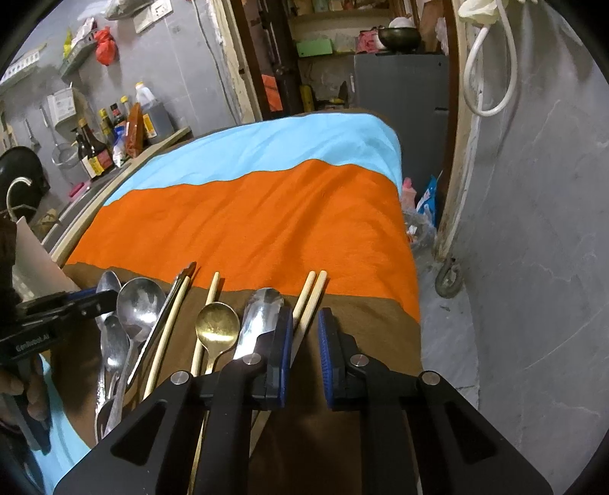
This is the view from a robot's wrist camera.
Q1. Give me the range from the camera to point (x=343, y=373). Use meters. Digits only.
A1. 0.075

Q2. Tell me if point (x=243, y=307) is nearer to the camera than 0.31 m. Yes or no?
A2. yes

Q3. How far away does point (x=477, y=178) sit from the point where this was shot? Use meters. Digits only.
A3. 0.618

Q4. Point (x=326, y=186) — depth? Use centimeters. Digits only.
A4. 21.2

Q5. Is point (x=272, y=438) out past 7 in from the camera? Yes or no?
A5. no

